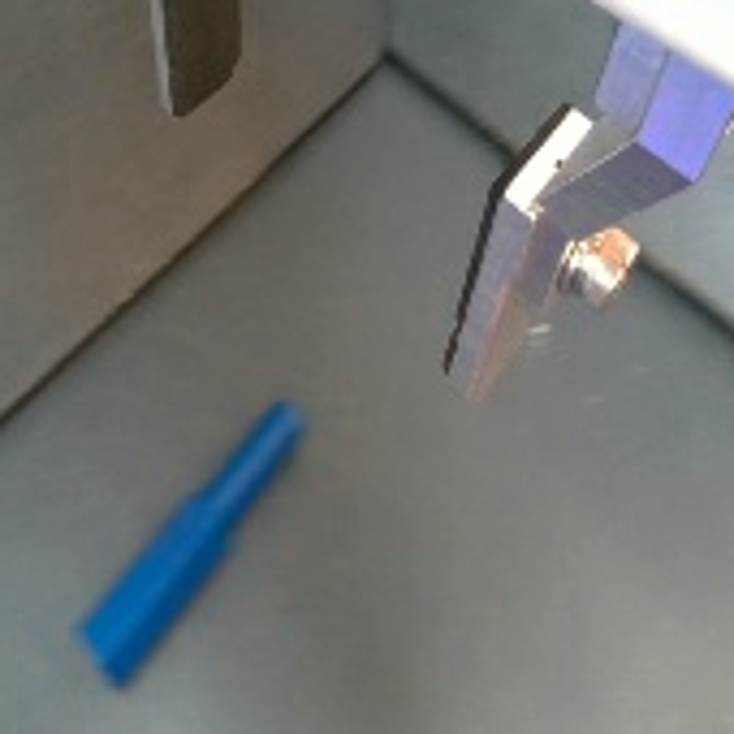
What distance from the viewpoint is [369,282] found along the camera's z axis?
319 mm

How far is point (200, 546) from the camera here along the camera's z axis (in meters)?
0.238

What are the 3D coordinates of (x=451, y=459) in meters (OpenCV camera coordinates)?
(0.034, 0.028, 0.285)

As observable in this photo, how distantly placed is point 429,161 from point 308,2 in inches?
3.44

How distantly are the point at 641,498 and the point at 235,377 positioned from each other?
6.70 inches

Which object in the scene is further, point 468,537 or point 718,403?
point 718,403

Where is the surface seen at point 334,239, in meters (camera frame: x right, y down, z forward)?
(-0.016, -0.046, 0.327)

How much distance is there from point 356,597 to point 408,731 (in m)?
0.039

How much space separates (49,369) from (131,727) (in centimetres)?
11.5

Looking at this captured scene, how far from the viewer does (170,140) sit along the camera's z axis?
11.73 inches

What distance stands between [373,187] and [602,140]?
243 mm

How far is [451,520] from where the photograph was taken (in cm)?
27.4

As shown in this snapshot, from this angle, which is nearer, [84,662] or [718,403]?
[84,662]

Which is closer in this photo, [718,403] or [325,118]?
[718,403]

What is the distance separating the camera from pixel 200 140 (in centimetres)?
30.8

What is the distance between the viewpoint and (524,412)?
0.981ft

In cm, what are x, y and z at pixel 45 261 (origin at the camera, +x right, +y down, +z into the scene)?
(-13.4, -3.3, 26.6)

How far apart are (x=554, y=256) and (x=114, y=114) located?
8.91 inches

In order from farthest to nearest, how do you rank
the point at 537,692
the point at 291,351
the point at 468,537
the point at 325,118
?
1. the point at 325,118
2. the point at 291,351
3. the point at 468,537
4. the point at 537,692

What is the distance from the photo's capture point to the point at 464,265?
32.9 cm

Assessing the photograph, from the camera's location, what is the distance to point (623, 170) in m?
0.102

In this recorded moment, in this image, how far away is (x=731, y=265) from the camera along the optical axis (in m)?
0.323

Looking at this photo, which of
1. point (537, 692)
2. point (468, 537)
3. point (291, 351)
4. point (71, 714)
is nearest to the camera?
point (71, 714)
